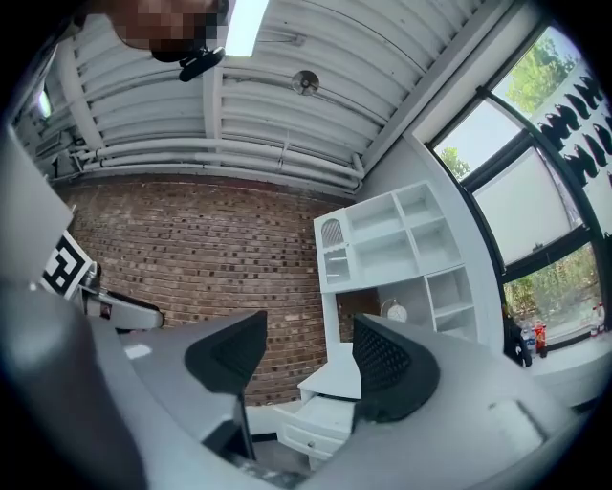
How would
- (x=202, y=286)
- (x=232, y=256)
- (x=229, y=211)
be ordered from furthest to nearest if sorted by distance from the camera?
(x=229, y=211) > (x=232, y=256) > (x=202, y=286)

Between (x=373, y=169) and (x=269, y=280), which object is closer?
(x=269, y=280)

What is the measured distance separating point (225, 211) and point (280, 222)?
54.5cm

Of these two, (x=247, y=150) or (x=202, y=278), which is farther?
(x=247, y=150)

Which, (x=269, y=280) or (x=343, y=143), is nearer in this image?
(x=269, y=280)

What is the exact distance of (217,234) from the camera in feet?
3.672

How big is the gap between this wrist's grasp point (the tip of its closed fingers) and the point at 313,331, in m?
1.218

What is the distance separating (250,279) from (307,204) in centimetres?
102.2

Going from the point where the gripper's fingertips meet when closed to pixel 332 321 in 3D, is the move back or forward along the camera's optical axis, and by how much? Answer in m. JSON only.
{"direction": "forward", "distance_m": 0.917}

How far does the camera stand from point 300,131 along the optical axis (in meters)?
1.325

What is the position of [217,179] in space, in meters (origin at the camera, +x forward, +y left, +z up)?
(1.314, 0.983, 0.681)

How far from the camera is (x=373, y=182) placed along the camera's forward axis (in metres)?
1.638

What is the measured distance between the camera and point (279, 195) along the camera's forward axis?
1529 millimetres

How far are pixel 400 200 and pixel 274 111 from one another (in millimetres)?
1437

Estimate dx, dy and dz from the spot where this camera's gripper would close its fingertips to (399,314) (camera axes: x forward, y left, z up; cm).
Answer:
(65.7, -56.8, -39.3)

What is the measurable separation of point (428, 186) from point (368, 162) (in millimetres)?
964

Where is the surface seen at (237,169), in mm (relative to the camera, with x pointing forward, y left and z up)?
(1298, 739, 754)

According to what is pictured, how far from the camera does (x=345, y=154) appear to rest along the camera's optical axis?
1.662 metres

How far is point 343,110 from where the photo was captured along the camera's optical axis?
115.3 centimetres

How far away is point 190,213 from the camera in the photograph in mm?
1079

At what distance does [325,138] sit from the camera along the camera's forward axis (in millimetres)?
1428

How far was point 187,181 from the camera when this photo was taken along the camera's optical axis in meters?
1.171

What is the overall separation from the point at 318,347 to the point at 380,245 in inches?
39.06

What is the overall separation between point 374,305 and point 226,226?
66.31 inches

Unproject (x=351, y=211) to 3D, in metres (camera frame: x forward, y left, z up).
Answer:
(1.154, -0.347, 0.267)

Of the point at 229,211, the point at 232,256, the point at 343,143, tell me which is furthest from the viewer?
the point at 343,143

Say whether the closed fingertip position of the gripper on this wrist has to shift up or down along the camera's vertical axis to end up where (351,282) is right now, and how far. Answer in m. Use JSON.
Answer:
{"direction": "down", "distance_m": 0.211}
